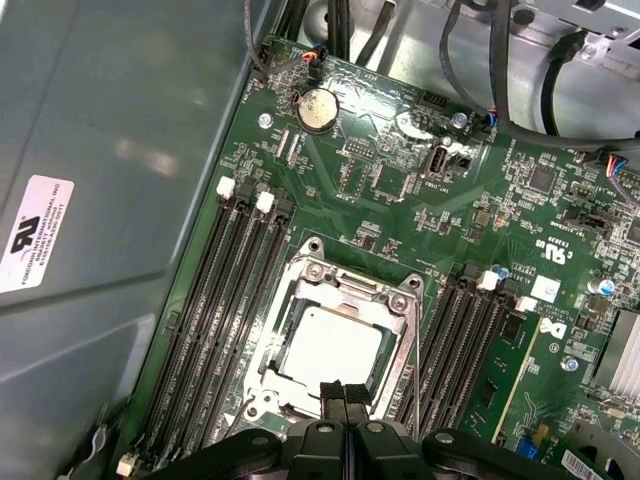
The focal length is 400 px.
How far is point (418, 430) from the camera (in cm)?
20.5
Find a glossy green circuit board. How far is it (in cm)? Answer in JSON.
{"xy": [387, 222], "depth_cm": 20.6}
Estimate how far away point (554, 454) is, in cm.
18.5
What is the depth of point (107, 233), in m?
0.131
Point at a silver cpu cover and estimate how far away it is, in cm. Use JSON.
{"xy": [338, 324], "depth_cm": 20.0}
